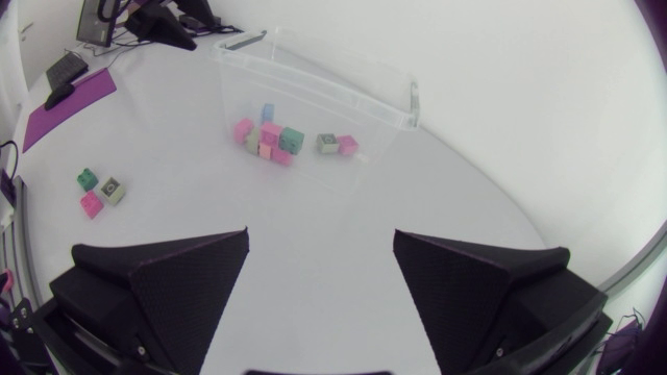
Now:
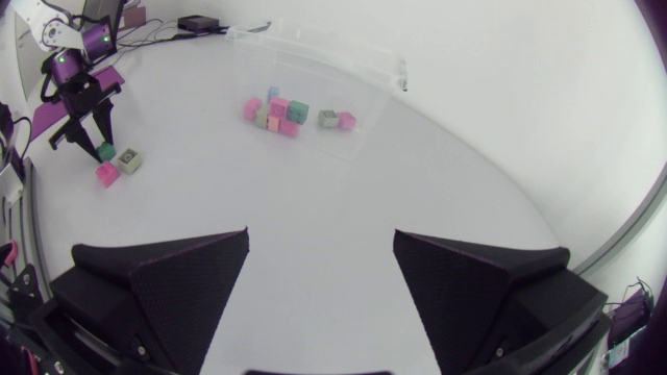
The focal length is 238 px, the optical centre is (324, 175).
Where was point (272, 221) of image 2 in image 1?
[258, 269]
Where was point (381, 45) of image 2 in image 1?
[391, 54]
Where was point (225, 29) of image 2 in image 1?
[226, 29]
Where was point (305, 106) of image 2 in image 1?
[300, 135]
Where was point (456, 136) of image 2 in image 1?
[466, 158]
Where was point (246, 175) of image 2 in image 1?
[233, 213]
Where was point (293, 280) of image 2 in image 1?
[278, 334]
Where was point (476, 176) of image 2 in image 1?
[484, 206]
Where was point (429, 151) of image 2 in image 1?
[436, 178]
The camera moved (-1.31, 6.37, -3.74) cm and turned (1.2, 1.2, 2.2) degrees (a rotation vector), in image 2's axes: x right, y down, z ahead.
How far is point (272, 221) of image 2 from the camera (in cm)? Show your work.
Same point in image 1: (258, 269)
Lens distortion: too large to triangulate
Depth by eye ≈ 29.7 cm
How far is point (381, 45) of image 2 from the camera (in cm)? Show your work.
Same point in image 1: (391, 54)
Lens distortion: too large to triangulate
Depth by eye ≈ 60.9 cm
